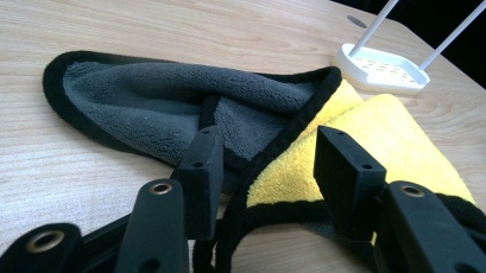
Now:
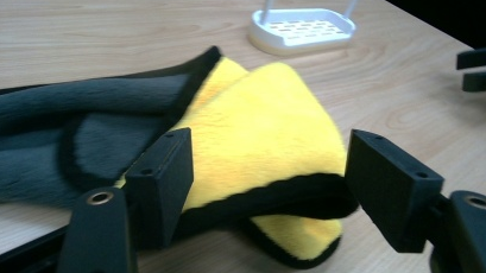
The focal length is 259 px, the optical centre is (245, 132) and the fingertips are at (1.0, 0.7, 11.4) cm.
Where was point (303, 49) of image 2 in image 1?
[380, 88]
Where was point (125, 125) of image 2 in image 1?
[249, 115]
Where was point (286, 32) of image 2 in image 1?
[366, 69]
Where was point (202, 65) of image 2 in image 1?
[332, 81]
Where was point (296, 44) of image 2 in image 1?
[375, 82]
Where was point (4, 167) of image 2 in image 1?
[160, 124]
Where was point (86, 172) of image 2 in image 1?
[227, 147]
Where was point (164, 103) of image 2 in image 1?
[289, 105]
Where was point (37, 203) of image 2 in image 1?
[172, 162]
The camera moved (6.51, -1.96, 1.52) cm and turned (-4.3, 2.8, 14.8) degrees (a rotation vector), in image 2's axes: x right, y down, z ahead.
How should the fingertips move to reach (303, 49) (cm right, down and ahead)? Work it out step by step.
Same point in image 1: (380, 88)
Lens distortion: small
With the camera's turn undone = (380, 88) rotated by (4.3, -2.8, -14.8) degrees = (349, 38)
Shift in x = 349 - 303 = 46 px
Pixels from centre = 349 - 245 = 104 px
Depth = (focal length * move right - pixels from centre * move ahead) / shift = (259 * 6.51 - 104 * 1.52) / 46 = (1686.09 - 158.08) / 46 = 1528.01 / 46 = 33.2 cm
Right of the camera = (x - centre x) * depth / focal length = (303 - 245) * 33.2 / 259 = 7.4 cm
Down from the camera = (y - centre y) * depth / focal length = (49 - 132) * 33.2 / 259 = -10.6 cm
From the fingertips = (right, down, depth) - fingertips = (7.4, -10.6, 33.2) - (1.0, 0.7, 11.4) = (6.4, -11.3, 21.8) cm
Between the fingers? no
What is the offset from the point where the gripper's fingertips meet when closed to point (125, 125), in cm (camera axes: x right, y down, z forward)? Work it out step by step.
Same point in image 1: (249, 115)
Lens distortion: small
With the camera's turn undone = (249, 115) rotated by (4.3, -2.8, -14.8) degrees = (229, 97)
Shift in x = 229 - 125 = 104 px
Pixels from centre = 229 - 245 = -16 px
Depth = (focal length * move right - pixels from centre * move ahead) / shift = (259 * 6.51 - (-16) * 1.52) / 104 = (1686.09 - (-24.32)) / 104 = 1710.41 / 104 = 16.4 cm
Right of the camera = (x - centre x) * depth / focal length = (125 - 245) * 16.4 / 259 = -7.6 cm
Down from the camera = (y - centre y) * depth / focal length = (125 - 132) * 16.4 / 259 = -0.4 cm
From the fingertips = (right, down, depth) - fingertips = (-7.6, -0.4, 16.4) - (1.0, 0.7, 11.4) = (-8.6, -1.1, 5.0) cm
Between the fingers? no
